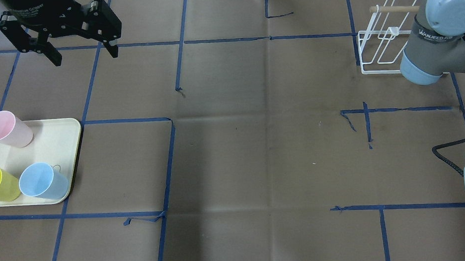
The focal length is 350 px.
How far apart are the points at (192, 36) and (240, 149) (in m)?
0.376
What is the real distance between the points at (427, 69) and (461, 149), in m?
0.323
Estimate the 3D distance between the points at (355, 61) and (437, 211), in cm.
42.0
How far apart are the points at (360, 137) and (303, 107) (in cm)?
15.8
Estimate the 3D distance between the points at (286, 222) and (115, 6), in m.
0.821
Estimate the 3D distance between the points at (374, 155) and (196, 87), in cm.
48.8
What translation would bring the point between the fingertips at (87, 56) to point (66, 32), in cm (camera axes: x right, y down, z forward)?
1.1, -1.9, -7.9
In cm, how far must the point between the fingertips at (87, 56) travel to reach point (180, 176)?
37.2
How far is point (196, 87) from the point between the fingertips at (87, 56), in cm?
39.1
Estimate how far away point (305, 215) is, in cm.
77.7
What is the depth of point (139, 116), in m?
0.904
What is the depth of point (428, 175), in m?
0.800
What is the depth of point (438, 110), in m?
0.865
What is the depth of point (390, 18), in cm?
98.9
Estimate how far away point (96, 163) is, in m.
0.859
